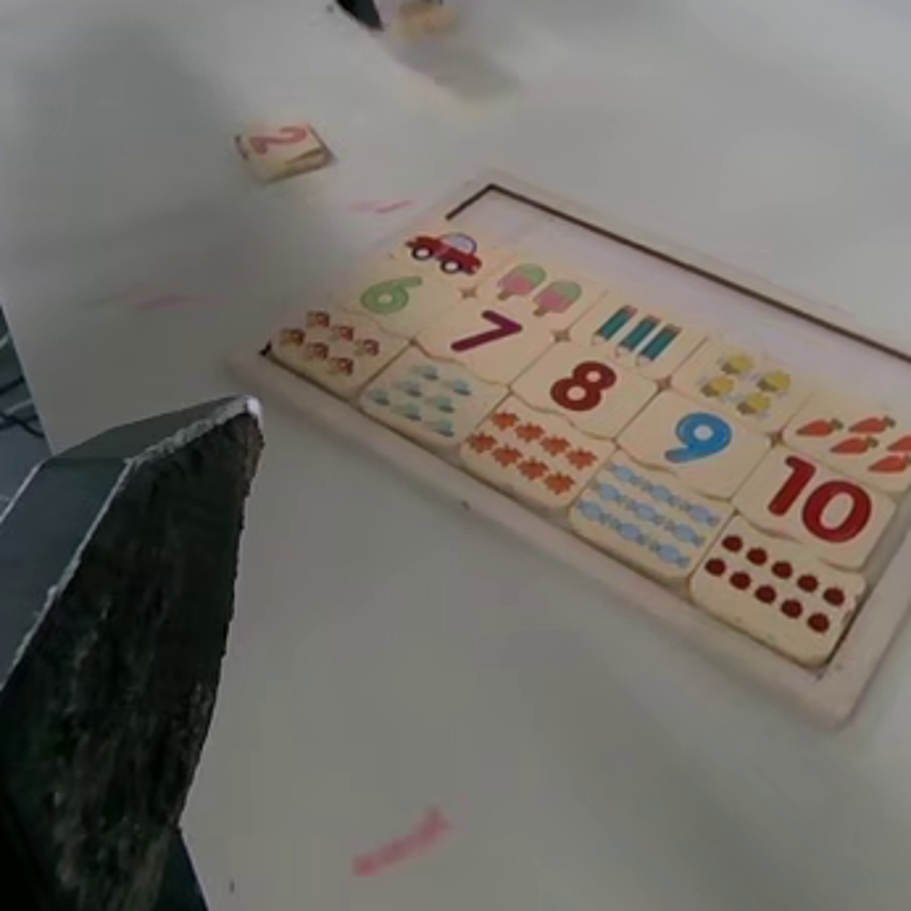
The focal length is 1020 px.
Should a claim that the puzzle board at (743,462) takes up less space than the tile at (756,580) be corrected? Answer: yes
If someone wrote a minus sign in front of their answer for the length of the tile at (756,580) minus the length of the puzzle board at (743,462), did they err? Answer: no
